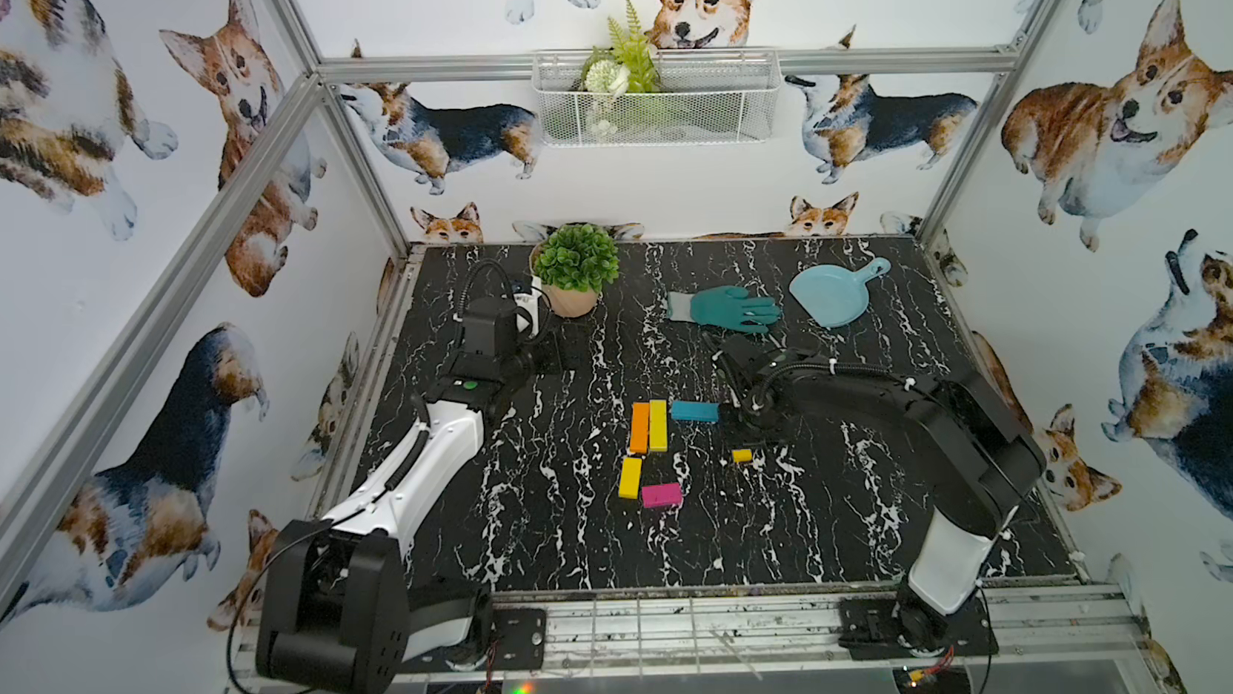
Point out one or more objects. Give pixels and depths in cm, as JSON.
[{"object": "orange long block", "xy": [639, 416], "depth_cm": 96.0}, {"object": "cyan long block", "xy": [680, 411], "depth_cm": 97.4}, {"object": "small yellow block", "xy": [631, 469], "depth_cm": 90.0}, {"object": "magenta block", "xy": [660, 494], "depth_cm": 87.7}, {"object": "teal rubber glove", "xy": [738, 309], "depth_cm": 110.2}, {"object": "green potted plant", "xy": [572, 271], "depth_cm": 97.2}]
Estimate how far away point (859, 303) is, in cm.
113.3
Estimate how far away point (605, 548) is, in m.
0.831
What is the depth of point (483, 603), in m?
0.673
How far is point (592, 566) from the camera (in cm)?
81.0
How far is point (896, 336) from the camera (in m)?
1.080
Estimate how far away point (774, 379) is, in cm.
67.6
